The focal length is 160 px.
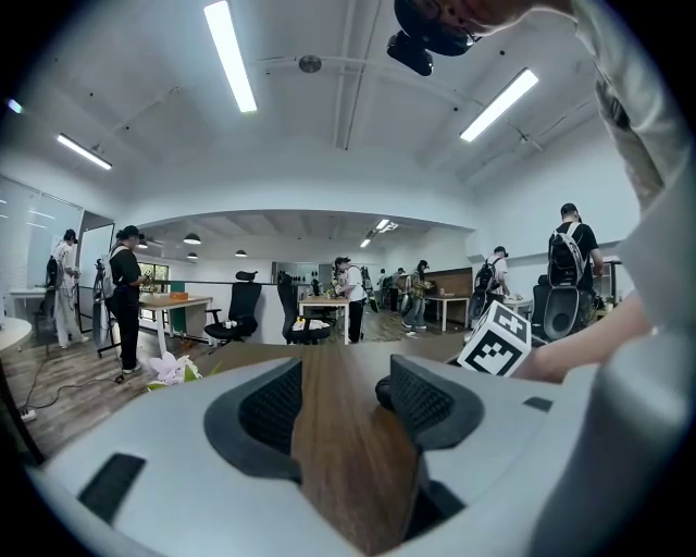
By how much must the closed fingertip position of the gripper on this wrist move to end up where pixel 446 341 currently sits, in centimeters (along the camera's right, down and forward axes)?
(46.4, 25.4, 56.0)

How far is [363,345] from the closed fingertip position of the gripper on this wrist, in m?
0.591

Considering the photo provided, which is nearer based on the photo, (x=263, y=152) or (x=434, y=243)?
(x=263, y=152)

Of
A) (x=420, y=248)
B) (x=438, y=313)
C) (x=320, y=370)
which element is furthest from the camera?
(x=420, y=248)

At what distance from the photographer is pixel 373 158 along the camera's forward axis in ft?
8.371

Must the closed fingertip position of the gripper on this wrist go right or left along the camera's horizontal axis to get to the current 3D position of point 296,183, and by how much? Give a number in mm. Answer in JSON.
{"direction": "left", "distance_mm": 808}

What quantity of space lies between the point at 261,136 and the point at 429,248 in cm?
511.4

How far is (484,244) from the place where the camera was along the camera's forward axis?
2660 millimetres

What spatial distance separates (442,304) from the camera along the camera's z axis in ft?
13.899

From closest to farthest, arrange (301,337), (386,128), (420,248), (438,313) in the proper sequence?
(301,337)
(386,128)
(438,313)
(420,248)

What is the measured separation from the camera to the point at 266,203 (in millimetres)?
2332

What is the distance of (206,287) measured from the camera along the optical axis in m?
2.074

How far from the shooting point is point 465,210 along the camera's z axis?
108.71 inches

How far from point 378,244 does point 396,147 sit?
3128 mm

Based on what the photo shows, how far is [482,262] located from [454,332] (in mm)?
1585

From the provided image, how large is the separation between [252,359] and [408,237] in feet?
18.381

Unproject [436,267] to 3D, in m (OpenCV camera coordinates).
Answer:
(2.655, -0.250, 4.437)

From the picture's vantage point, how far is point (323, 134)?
2263 millimetres

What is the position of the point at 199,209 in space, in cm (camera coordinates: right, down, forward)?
(-254.7, -115.6, 217.7)

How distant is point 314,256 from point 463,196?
14.320ft

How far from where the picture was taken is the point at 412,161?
8.682ft

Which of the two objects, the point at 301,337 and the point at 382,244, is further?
the point at 382,244

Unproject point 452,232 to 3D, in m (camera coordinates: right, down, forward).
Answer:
(2.781, -1.128, 3.749)

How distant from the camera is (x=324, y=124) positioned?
205.5 centimetres

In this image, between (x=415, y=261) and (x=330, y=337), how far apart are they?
3725mm

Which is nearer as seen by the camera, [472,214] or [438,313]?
[472,214]

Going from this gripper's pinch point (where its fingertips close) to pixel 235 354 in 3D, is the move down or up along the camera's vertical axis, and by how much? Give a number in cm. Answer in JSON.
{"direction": "down", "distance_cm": 22.4}
